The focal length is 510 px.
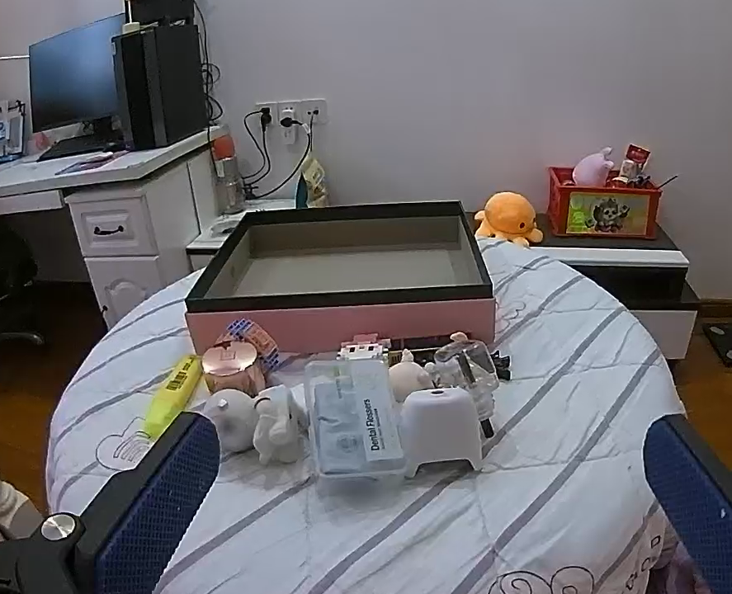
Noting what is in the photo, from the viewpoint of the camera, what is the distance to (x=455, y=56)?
142.2 cm

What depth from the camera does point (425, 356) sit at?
1.389 feet

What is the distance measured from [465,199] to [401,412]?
4.577 ft

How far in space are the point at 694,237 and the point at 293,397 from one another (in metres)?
1.689

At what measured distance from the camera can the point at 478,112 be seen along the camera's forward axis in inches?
58.72

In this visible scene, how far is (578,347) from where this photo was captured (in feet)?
1.384

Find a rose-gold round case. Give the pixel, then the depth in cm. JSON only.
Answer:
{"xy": [233, 358], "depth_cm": 37.2}

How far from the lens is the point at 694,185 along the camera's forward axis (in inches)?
56.69

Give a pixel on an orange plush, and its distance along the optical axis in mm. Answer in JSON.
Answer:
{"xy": [508, 218], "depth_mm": 1335}

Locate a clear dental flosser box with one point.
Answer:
(350, 432)

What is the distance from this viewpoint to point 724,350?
1421mm

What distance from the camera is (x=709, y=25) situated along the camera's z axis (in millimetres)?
1183

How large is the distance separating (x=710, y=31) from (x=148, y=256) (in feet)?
6.102

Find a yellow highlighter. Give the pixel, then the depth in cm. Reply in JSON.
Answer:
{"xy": [169, 396], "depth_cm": 38.8}

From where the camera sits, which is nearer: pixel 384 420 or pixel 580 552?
pixel 580 552

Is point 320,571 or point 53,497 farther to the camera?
point 53,497

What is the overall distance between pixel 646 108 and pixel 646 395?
54.92 inches

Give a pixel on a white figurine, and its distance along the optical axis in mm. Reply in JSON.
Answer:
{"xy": [280, 423], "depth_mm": 322}

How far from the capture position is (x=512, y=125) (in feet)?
4.891

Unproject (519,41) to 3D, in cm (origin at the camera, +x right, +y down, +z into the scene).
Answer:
(45.2, -78.1, 136.4)

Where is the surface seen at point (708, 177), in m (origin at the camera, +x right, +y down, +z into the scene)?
(1.156, -0.403, 1.415)

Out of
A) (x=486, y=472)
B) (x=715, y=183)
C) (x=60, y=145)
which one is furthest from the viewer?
(x=60, y=145)

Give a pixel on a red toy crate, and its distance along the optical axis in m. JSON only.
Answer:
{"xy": [602, 204], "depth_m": 1.340}
